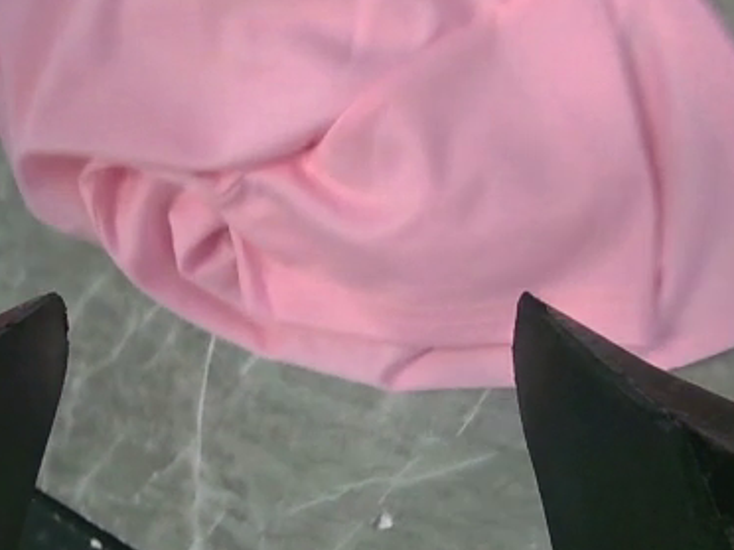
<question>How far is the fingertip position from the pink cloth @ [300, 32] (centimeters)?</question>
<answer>14.5 cm.</answer>
